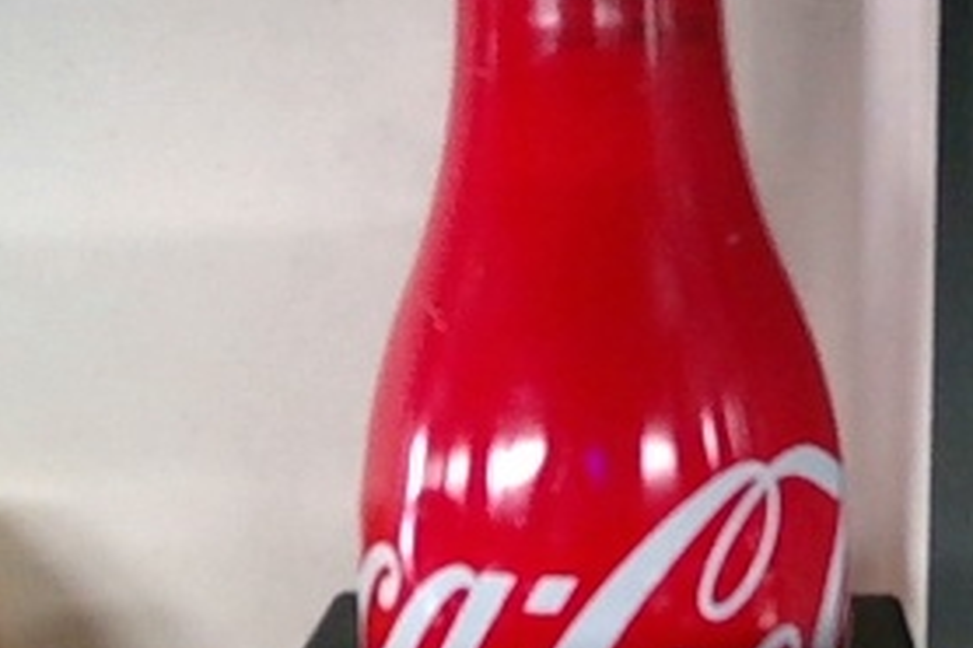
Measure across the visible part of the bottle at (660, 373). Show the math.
Real span ≈ 4.1 cm
Endpoints: (383, 373), (820, 373)
Apparent span = 820 - 383 = 437 px
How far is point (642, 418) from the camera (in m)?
0.11
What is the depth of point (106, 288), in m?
0.20
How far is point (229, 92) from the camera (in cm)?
19.4
